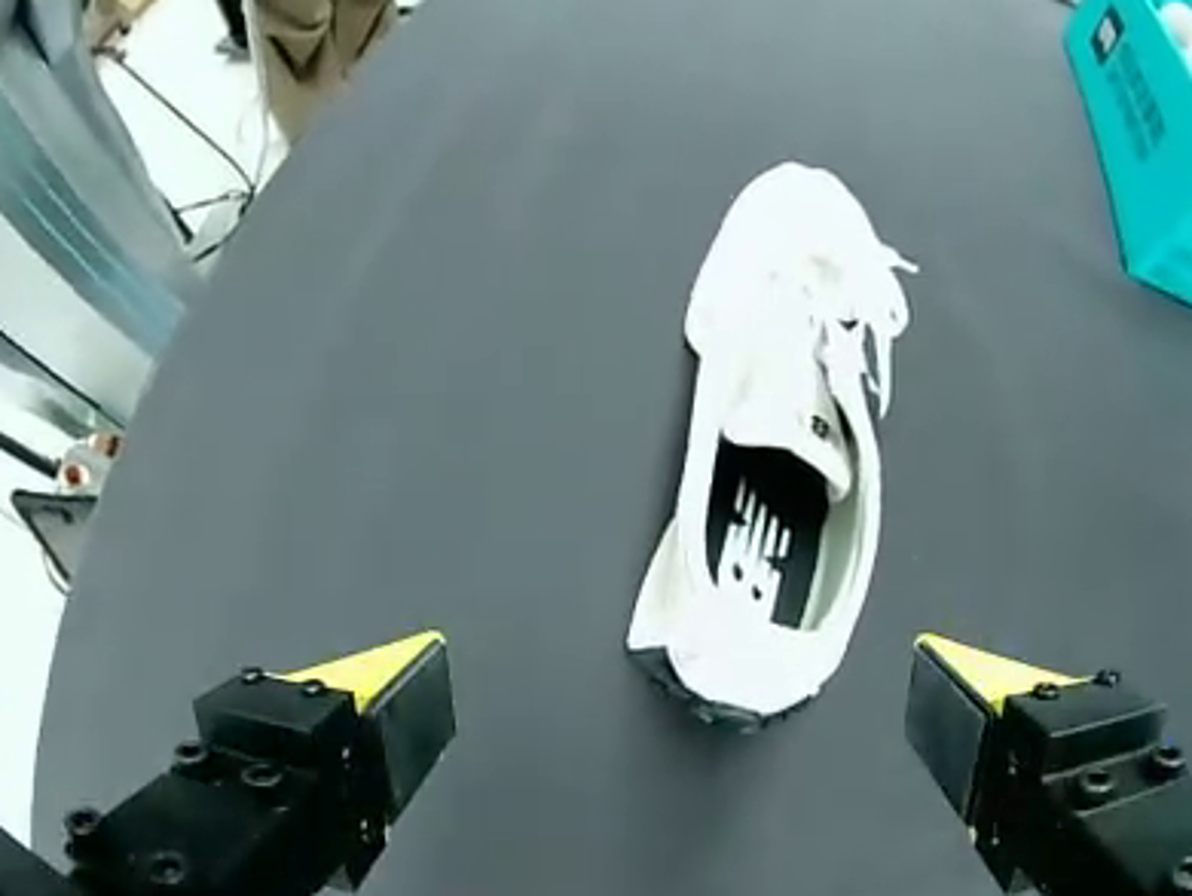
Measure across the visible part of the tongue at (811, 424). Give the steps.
Actual span ~ 4.7 cm
Edge pixels: (744, 386), (848, 445)
Span in pixels = sqrt((848 - 744)**2 + (445 - 386)**2) = 120 px
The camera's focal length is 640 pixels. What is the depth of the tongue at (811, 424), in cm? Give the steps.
Distance from the camera = focal length * actual span / span in pixels = 640 * 4.7 / 120 = 25.1 cm
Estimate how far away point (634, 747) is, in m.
0.265
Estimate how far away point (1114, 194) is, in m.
0.426
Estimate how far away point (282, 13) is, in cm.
103.5
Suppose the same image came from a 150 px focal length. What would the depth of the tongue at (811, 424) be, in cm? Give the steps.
Distance from the camera = focal length * actual span / span in pixels = 150 * 4.7 / 120 = 5.9 cm
